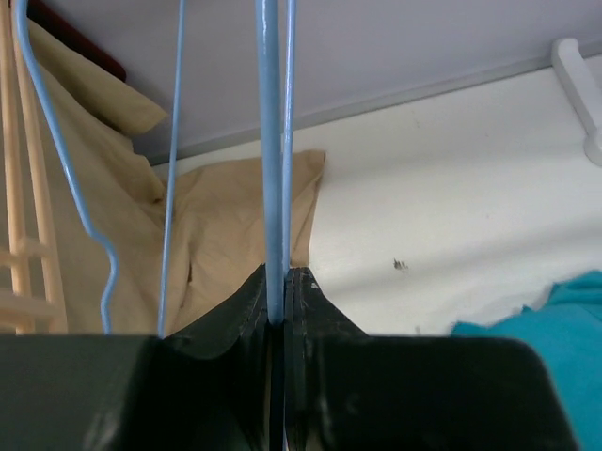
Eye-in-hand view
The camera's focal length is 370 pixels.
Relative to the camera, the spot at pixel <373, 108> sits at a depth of 61 centimeters.
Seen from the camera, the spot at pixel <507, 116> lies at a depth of 55 centimeters.
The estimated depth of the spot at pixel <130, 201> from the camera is 49 centimeters.
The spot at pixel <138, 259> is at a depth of 48 centimeters.
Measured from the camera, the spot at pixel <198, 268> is 53 centimeters away.
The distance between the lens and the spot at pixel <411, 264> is 50 centimeters.
